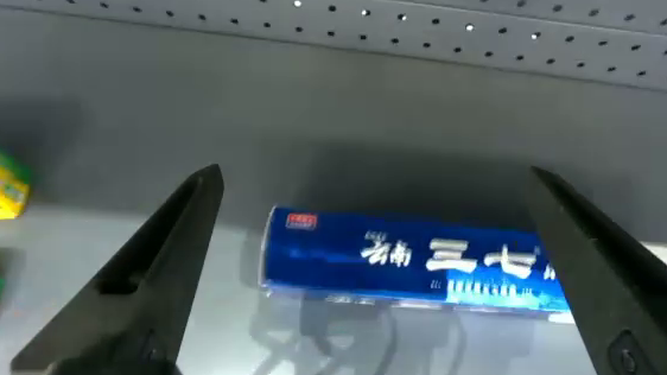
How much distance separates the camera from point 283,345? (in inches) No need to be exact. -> 9 in.
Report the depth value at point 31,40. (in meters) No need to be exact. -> 0.31 m.
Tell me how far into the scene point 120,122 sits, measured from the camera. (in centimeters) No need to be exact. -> 28 cm.
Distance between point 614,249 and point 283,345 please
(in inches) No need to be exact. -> 7 in.
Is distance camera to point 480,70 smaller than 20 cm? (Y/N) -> N.
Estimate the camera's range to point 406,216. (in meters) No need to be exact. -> 0.26 m.
